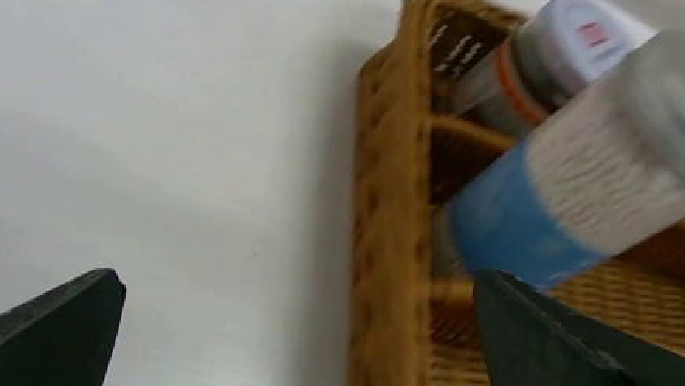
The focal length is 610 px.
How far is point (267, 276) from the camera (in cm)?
27.8
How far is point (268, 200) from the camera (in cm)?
29.7
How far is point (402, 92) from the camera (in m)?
0.289
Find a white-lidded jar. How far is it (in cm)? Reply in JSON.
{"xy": [664, 137], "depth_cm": 18.6}
